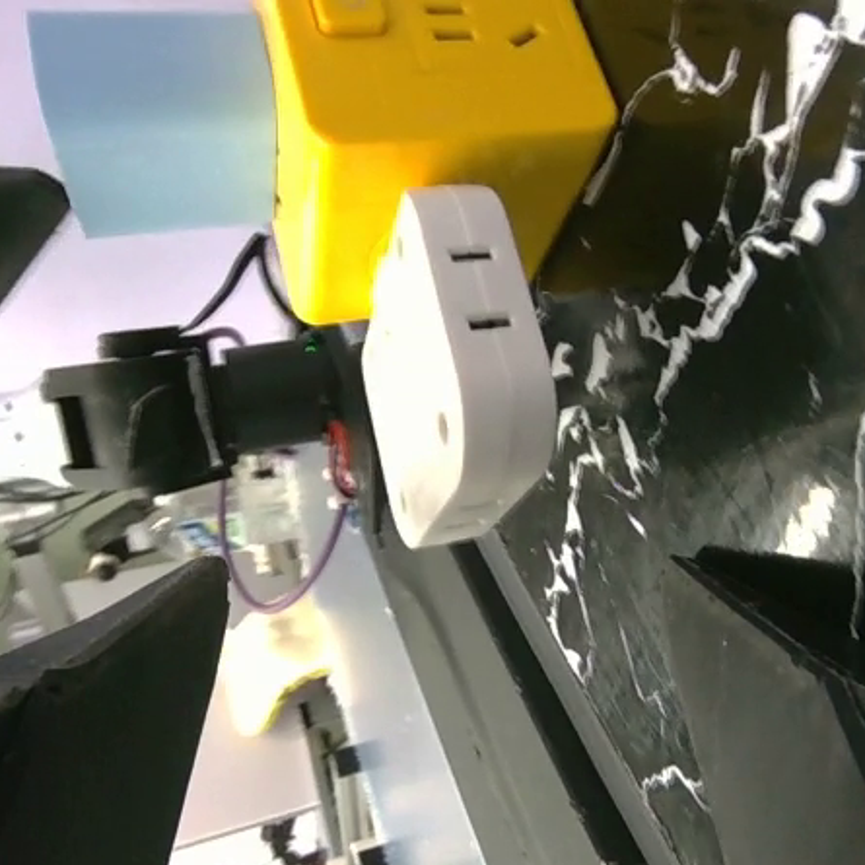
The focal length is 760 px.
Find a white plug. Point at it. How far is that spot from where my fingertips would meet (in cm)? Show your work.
Where the fingertips would meet: at (441, 574), depth ≈ 14.9 cm
White plug: at (453, 362), depth ≈ 11.6 cm
Forward = object depth - fingertip depth = 11.6 - 14.9 = -3.3 cm
Right of the fingertips ≈ 0.2 cm
Down from the fingertips ≈ -3.6 cm
Distance = sqrt(forward^2 + right^2 + down^2) = sqrt((-3.3)^2 + 0.2^2 + (-3.6)^2) = 4.9 cm
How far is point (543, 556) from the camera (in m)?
0.22
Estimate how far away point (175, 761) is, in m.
0.12
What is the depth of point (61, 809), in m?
0.09
